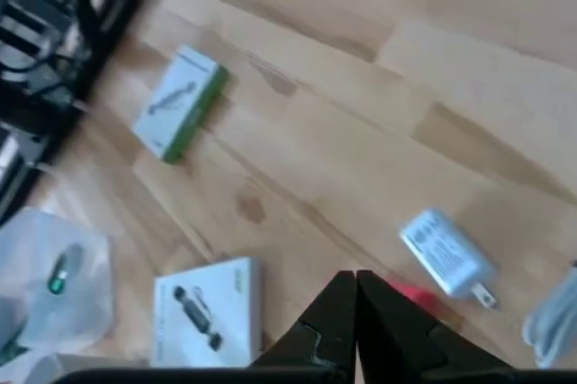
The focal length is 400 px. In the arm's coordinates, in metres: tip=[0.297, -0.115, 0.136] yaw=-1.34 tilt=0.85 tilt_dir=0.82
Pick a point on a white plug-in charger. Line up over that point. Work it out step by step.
White plug-in charger: at (451, 257)
Going straight down, the gripper lands at: (483, 325)
Offset right in the picture ≈ -0.004 m
Offset up in the picture ≈ 0.033 m
Picture right, in the arm's axes = (cos(yaw), sin(yaw)) = (cos(-1.34), sin(-1.34)) = (0.229, -0.973)
Picture up, in the arm's axes = (-sin(yaw), cos(yaw)) = (0.973, 0.229)
Move = offset right · picture right + offset up · picture up = -0.004 · (0.229, -0.973) + 0.033 · (0.973, 0.229) = (0.031, 0.011) m
Target = tip + move = (0.297, -0.115) + (0.031, 0.011) = (0.328, -0.104) m
Distance to move = √(0.031² + 0.011²) = 0.033 m
Lined up before moving (within 0.02 m)? 0.033 ≥ 0.02, so no
